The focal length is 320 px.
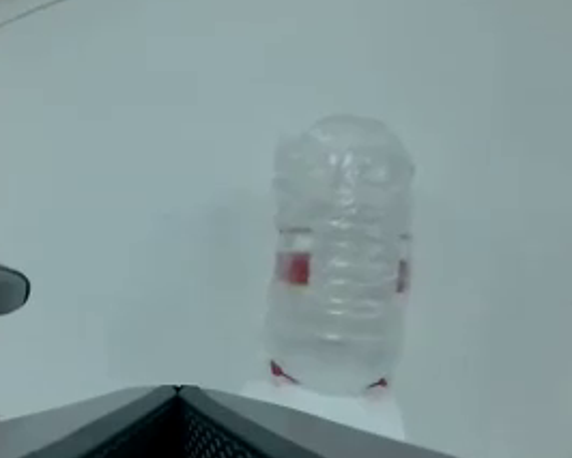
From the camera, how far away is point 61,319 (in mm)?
811

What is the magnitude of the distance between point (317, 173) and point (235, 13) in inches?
26.04

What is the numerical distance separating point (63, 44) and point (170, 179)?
778 mm

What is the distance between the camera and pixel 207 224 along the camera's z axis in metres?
0.803

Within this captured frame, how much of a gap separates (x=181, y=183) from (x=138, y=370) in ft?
1.750

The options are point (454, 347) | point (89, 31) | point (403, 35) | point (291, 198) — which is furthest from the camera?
point (89, 31)

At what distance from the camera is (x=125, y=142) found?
2.794 ft

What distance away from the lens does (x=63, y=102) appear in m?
0.897

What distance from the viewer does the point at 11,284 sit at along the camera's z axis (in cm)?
13.7

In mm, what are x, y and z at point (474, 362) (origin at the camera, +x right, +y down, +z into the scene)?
(446, 296, 716)

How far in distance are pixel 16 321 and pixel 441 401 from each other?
50.65 inches

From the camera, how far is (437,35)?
2.643 feet

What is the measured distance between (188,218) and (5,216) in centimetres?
74.9

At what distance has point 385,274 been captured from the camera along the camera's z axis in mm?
529

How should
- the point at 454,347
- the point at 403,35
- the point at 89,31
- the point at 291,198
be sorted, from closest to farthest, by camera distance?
1. the point at 291,198
2. the point at 454,347
3. the point at 403,35
4. the point at 89,31

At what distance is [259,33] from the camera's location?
85.0cm

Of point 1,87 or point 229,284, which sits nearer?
point 229,284

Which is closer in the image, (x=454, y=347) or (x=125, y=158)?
(x=454, y=347)

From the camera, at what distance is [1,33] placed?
3.281 feet

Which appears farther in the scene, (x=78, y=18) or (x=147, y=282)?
(x=78, y=18)

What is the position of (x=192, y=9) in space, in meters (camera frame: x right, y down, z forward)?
(-0.255, -0.698, 0.882)

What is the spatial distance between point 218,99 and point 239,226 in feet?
1.170

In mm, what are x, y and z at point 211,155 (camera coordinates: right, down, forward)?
(-188, -193, 822)
